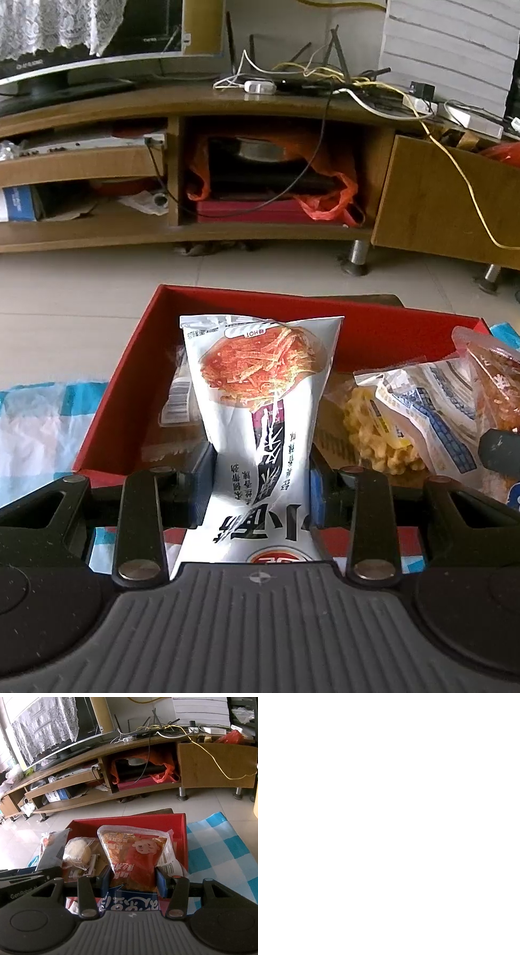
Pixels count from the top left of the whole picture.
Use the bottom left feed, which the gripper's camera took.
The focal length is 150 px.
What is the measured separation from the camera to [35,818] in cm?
125.5

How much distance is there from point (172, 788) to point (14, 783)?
56.43 inches

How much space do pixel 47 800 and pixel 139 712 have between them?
96.7 centimetres

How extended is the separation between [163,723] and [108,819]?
878 millimetres

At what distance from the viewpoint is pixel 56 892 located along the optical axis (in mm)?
67

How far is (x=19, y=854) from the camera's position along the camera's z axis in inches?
35.57

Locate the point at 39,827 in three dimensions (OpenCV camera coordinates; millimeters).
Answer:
(-752, 4, 1091)

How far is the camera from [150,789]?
79.6cm

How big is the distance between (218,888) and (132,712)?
111.3 cm

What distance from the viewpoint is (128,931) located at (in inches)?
1.72

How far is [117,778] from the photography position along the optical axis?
0.779 metres

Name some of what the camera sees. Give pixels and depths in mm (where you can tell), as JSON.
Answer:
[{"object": "blue-and-white checked cloth", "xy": [220, 848], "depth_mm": 266}, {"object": "long wooden TV stand", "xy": [131, 776], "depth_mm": 800}, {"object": "red box", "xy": [127, 822]}]

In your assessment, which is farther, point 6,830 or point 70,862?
point 6,830

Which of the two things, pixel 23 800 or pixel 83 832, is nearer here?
pixel 83 832

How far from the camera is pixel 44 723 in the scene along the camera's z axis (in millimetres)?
738

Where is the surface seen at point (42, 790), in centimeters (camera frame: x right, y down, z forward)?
(-59.8, -25.3, 88.8)

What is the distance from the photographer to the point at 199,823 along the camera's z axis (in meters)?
0.353
